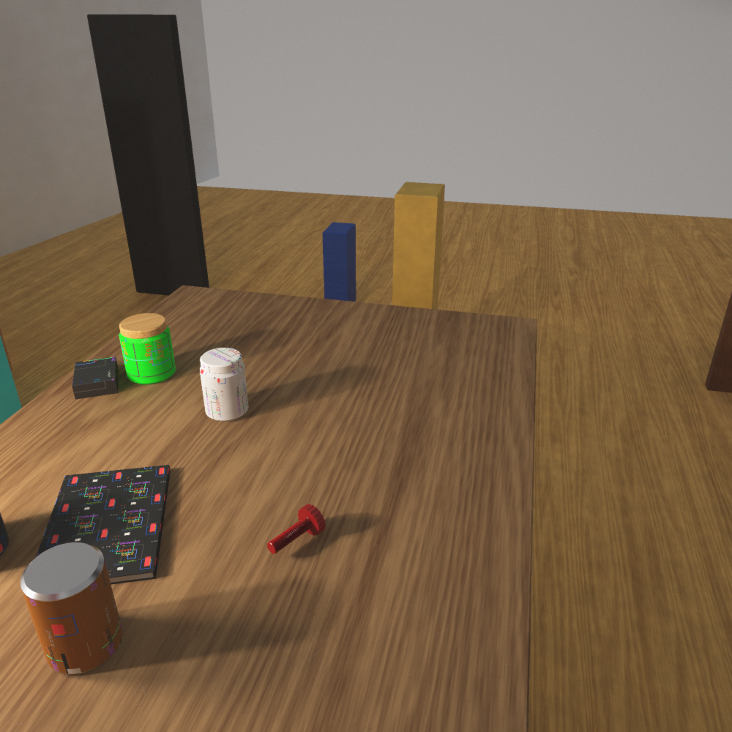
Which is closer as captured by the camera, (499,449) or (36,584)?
(36,584)

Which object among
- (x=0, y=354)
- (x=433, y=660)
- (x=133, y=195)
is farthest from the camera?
(x=133, y=195)

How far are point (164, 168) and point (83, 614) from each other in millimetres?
2842

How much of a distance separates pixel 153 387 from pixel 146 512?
13.55 inches

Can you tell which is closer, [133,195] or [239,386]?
[239,386]

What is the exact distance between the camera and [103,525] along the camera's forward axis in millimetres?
816

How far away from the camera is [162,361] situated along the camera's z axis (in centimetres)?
113.0

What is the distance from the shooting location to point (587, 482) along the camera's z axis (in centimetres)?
208.8

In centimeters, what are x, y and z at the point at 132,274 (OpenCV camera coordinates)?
(-132.8, -51.7, 371.0)

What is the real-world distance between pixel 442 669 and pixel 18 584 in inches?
19.09

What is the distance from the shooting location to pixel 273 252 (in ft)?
13.319

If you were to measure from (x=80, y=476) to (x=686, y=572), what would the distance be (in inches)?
61.65

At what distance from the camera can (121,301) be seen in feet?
11.074

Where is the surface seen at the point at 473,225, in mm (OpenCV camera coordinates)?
(756, -987, 4575)

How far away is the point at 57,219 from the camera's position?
4321 mm

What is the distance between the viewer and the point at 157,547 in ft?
2.568

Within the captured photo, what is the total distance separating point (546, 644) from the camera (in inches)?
61.15
